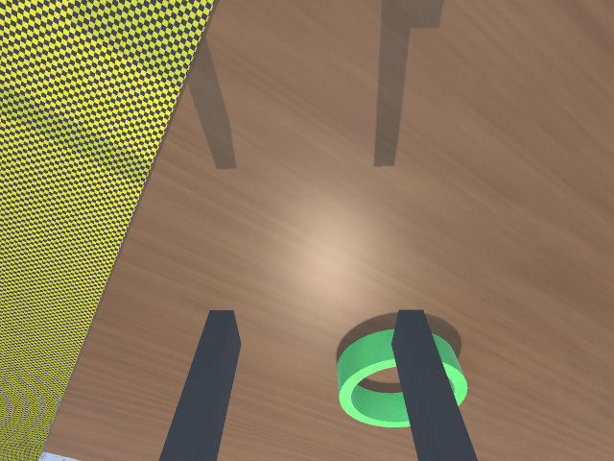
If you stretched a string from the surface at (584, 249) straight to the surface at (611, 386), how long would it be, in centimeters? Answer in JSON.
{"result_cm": 16.9}
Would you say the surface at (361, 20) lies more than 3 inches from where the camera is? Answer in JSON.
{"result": true}
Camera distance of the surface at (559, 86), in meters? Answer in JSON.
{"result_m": 0.143}
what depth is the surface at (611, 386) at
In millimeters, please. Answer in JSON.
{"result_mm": 269}
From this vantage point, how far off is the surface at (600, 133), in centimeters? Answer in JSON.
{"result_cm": 15.4}
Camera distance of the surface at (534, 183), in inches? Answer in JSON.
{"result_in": 6.6}
